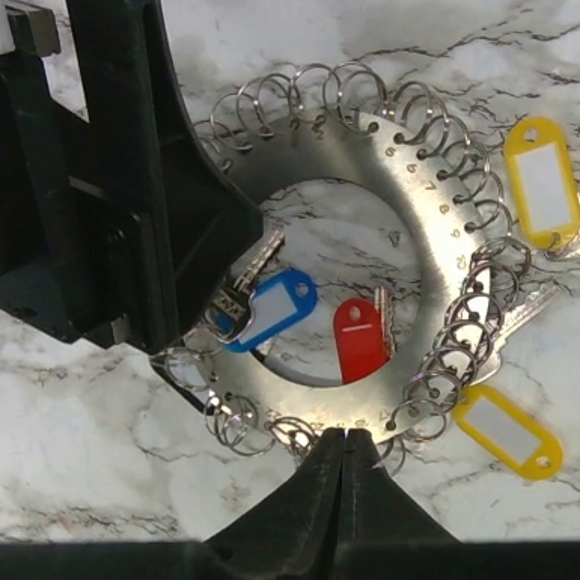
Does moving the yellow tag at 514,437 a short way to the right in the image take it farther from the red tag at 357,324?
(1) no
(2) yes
2
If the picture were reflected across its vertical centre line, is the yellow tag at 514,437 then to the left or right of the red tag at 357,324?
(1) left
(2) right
1
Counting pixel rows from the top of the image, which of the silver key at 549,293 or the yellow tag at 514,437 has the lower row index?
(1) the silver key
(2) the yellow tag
1
